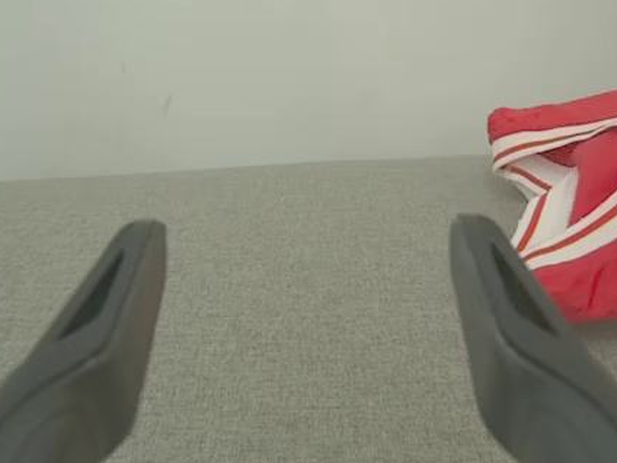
(1) What's the range from the camera to pixel <92, 238> in cm? Just the number.
Solution: 40.6
(2) What's the range from the camera to pixel <368, 166> in cm? Just the number.
Solution: 48.3
(3) What's the range from the camera to pixel <358, 13> in cm? Just the number.
Solution: 61.6
(4) What's the range from the camera to pixel <528, 239> in cm? Just the number.
Solution: 31.8
